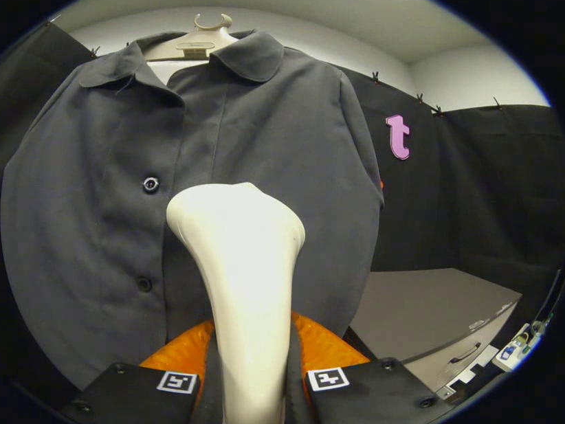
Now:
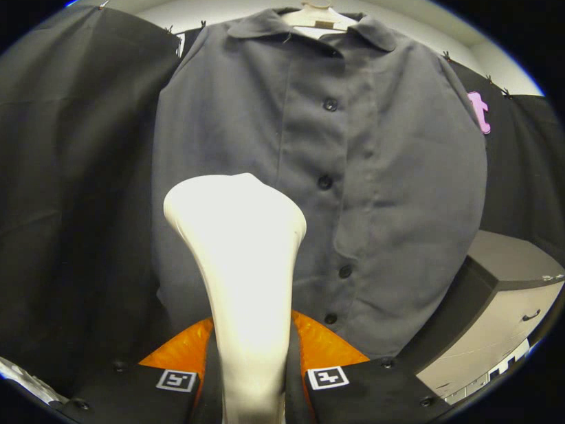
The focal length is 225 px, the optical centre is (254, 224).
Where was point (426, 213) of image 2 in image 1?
hidden
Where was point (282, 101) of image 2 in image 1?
[100, 181]
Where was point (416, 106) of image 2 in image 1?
[282, 166]
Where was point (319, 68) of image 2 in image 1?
[152, 126]
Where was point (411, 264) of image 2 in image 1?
hidden
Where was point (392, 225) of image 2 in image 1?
hidden
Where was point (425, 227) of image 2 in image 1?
hidden
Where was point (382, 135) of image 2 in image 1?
hidden
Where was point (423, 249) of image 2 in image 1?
hidden
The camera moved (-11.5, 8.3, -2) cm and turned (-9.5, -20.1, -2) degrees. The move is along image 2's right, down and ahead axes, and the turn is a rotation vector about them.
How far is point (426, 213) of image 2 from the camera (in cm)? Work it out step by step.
Same point in image 1: hidden, so can't triangulate
Depth ≈ 21.7 cm
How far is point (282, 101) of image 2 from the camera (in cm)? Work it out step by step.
Same point in image 1: (100, 181)
Lens distortion: too large to triangulate
Depth ≈ 23.4 cm
